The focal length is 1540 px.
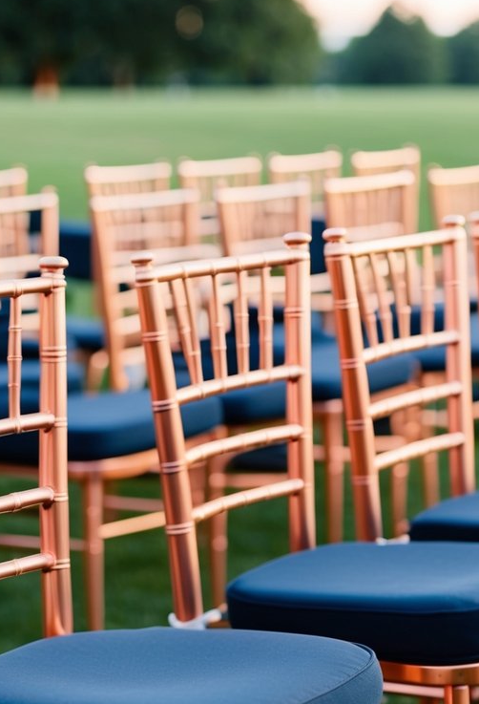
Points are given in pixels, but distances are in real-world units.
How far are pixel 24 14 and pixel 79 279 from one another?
33365 millimetres

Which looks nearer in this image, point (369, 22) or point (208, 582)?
point (208, 582)

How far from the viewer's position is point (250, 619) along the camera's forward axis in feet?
6.58

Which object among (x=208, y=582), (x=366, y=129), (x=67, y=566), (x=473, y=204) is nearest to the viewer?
(x=67, y=566)

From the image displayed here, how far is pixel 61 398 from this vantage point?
75.5 inches

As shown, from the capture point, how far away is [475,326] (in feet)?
13.9

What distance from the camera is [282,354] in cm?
392

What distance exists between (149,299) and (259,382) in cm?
29

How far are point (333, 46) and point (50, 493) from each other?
40.2m

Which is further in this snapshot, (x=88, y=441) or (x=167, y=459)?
(x=88, y=441)

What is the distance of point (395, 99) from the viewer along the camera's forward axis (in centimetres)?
1949

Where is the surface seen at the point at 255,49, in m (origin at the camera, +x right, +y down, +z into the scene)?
(0.40, -7.73, 39.64)

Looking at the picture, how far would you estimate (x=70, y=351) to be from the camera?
178 inches

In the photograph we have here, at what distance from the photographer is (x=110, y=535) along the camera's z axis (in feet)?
10.9

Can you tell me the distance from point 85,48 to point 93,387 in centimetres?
3400

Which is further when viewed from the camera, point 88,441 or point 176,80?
point 176,80

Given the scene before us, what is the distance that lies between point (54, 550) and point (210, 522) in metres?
1.87

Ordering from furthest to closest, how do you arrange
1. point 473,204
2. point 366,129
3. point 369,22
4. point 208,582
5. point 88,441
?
point 369,22
point 366,129
point 473,204
point 208,582
point 88,441

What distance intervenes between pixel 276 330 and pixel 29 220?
5.06 feet

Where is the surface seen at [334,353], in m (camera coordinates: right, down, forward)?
(0.25, 0.01, 3.98)

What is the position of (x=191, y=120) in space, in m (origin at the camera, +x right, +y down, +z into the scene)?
(-0.50, -2.39, 15.99)

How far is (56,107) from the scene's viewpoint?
58.3 ft

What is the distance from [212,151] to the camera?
45.2 feet
